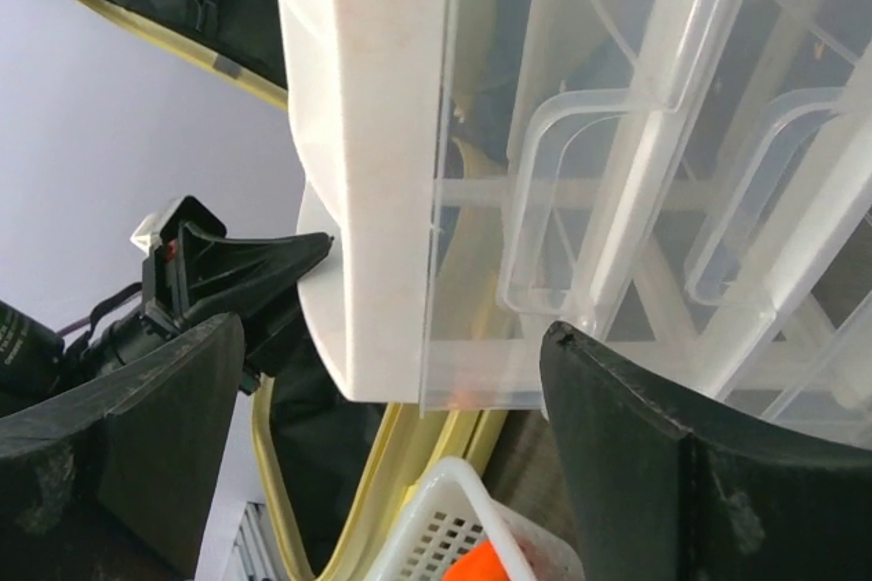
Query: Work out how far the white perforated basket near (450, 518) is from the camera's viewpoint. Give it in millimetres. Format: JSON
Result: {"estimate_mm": 387}
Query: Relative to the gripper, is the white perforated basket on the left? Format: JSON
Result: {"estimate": false}
